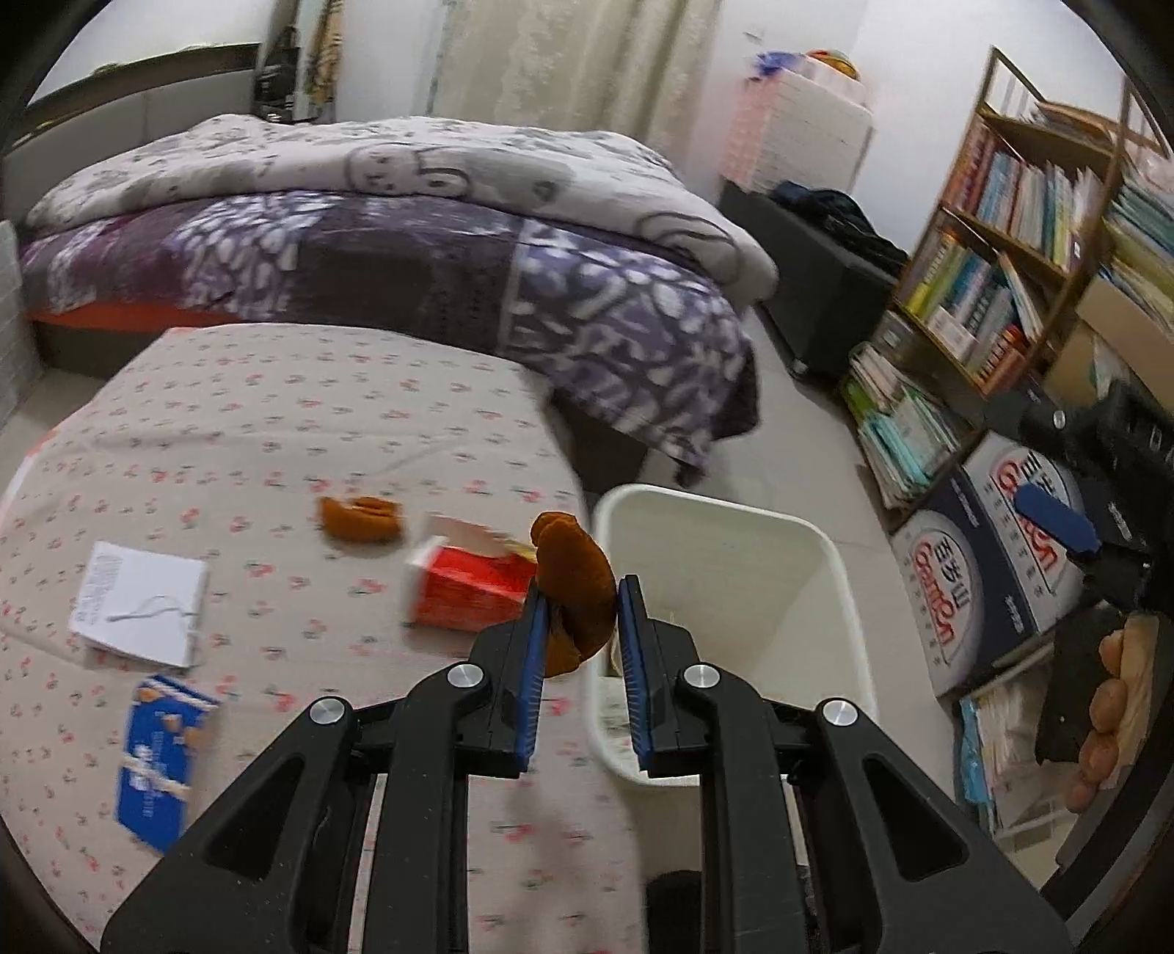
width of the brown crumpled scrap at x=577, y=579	1.8 cm
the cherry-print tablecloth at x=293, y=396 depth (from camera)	32.1 cm
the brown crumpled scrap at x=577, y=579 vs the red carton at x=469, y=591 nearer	the brown crumpled scrap
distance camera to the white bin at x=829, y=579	35.3 cm
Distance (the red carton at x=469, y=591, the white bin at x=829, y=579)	30.6 cm
